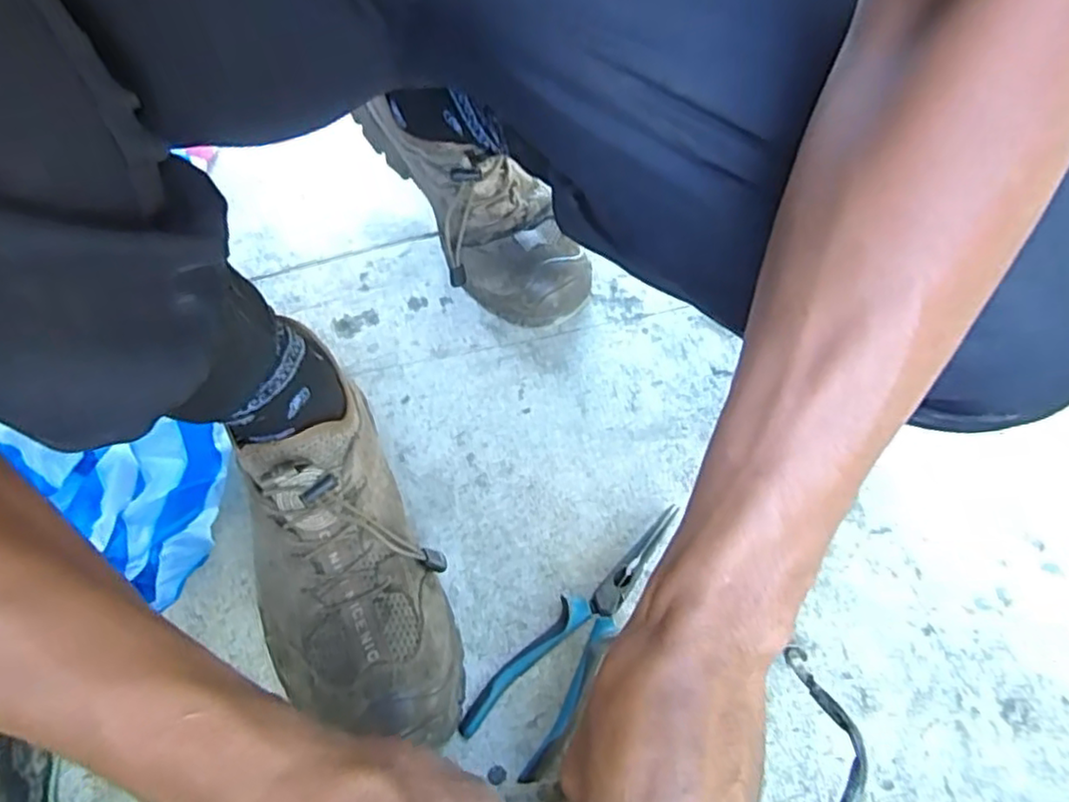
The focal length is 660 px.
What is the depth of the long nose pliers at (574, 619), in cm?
40.7
